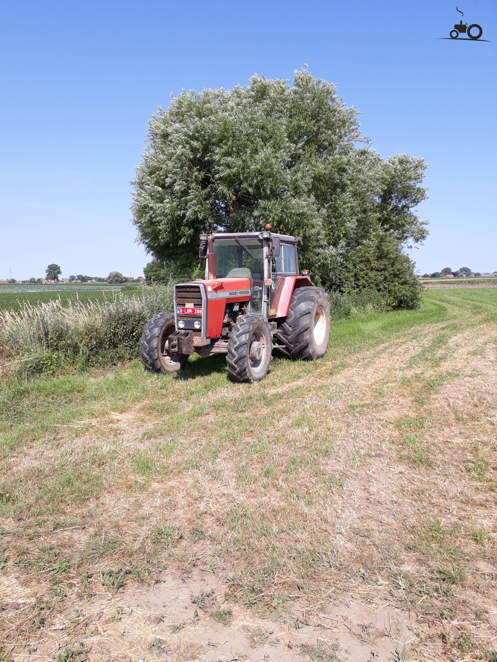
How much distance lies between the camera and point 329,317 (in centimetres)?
1003

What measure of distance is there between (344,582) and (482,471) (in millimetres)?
2067

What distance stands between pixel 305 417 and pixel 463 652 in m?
3.47

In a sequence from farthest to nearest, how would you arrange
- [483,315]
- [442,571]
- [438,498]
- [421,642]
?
[483,315]
[438,498]
[442,571]
[421,642]

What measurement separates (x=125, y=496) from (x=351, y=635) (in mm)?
2177

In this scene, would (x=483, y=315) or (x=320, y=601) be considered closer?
(x=320, y=601)

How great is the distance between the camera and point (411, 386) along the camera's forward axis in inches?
281

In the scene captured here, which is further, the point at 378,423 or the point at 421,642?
the point at 378,423

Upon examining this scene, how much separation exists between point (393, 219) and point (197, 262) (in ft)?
51.2

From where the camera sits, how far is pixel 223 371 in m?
8.43

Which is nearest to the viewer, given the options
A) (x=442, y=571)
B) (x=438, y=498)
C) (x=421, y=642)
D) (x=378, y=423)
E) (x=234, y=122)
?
(x=421, y=642)

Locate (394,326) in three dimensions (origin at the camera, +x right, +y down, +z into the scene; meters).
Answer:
(4.59, -0.13, 14.54)

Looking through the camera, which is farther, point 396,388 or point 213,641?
point 396,388

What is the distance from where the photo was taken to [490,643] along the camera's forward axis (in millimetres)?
2293

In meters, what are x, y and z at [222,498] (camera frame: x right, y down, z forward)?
(-0.22, 1.37, 3.79)

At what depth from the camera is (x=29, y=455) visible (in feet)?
15.7

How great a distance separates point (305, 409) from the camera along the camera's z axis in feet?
19.9

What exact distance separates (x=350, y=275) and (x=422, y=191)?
12.5 metres

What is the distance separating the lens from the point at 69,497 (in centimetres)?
386

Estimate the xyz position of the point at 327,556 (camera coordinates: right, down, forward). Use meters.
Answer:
(0.51, 1.46, 2.99)

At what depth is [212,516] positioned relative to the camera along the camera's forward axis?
3.53 meters

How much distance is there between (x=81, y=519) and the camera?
11.7 feet

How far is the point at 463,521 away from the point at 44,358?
7.15 metres
